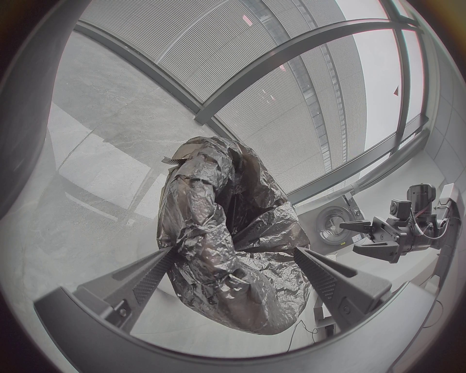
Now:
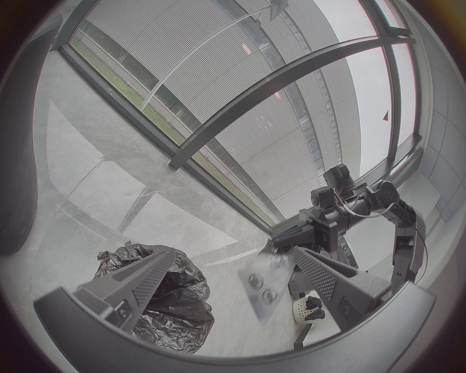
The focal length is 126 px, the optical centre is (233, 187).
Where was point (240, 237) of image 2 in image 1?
hidden
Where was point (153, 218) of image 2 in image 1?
hidden
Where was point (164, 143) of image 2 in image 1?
[188, 98]
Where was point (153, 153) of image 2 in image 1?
[178, 107]
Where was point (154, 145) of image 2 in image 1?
[177, 100]
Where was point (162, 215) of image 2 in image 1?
hidden
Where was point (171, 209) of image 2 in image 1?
hidden
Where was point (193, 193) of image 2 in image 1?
hidden
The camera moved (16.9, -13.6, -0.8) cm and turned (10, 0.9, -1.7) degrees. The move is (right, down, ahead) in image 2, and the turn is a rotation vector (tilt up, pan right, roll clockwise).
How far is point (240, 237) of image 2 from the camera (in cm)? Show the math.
Same point in image 1: hidden, so can't triangulate
Depth ≈ 95.3 cm
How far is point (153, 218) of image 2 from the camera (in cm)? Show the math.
Same point in image 1: hidden, so can't triangulate
Depth ≈ 46.3 cm
